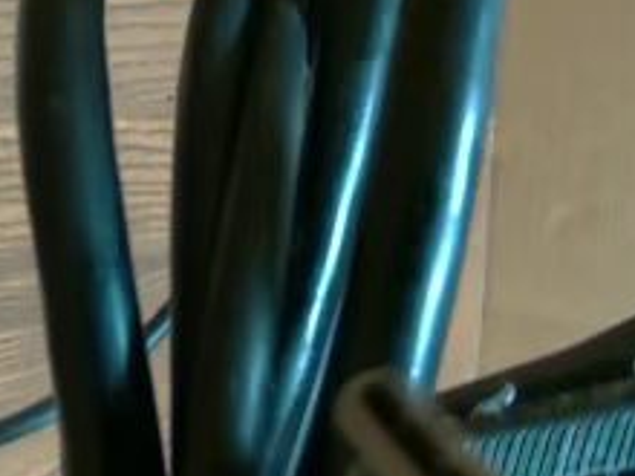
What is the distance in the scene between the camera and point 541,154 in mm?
963

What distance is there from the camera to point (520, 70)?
0.96m

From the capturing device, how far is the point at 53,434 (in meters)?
0.44

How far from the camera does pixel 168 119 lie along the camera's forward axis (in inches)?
19.25

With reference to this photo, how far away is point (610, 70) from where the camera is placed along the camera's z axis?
919mm

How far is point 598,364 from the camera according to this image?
14.5cm

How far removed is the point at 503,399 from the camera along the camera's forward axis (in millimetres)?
136

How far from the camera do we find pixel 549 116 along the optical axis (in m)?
0.95

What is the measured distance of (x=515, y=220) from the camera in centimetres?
98.5
